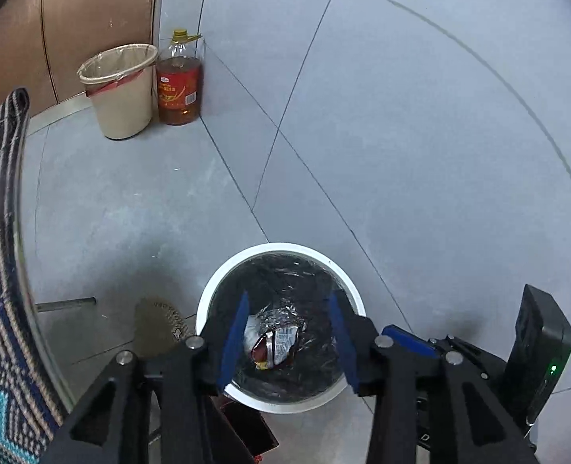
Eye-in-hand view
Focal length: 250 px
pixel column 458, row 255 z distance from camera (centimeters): 22
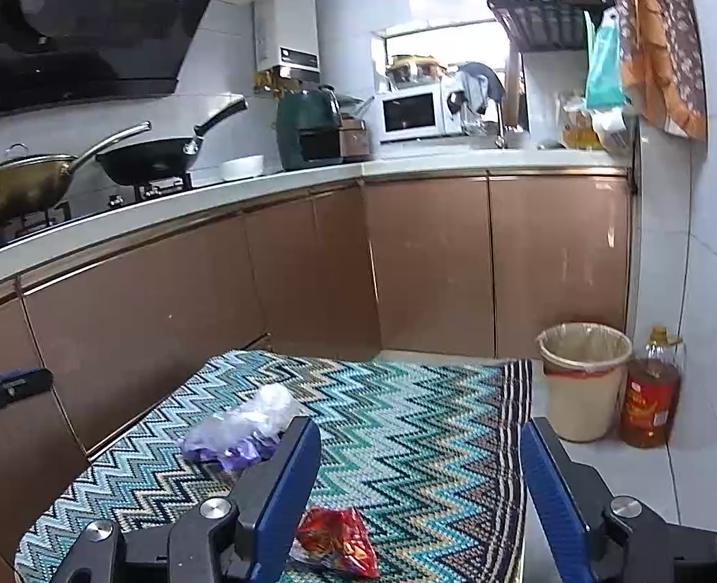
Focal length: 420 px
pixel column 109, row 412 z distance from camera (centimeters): 66
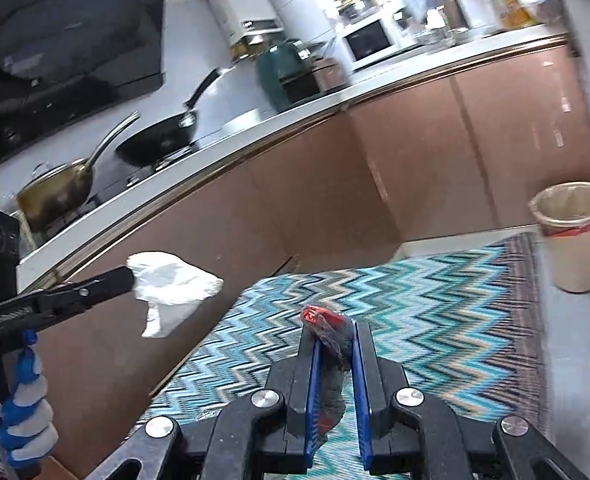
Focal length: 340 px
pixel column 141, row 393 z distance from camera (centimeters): 64
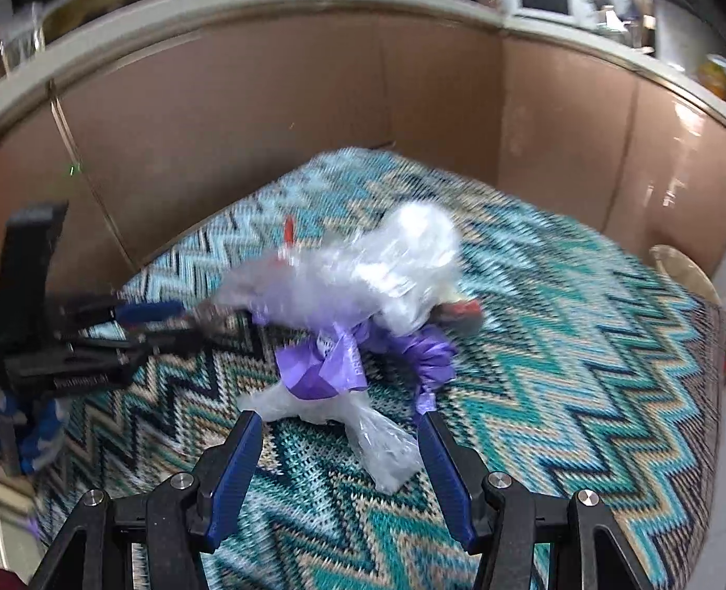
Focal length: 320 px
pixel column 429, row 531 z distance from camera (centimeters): 14
